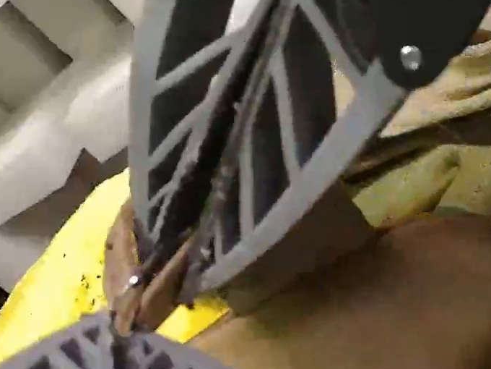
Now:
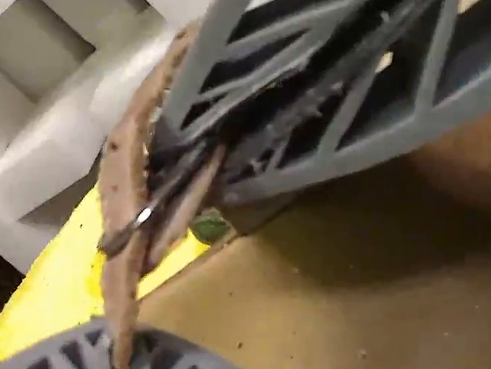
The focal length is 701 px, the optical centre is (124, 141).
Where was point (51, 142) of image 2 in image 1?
[27, 154]
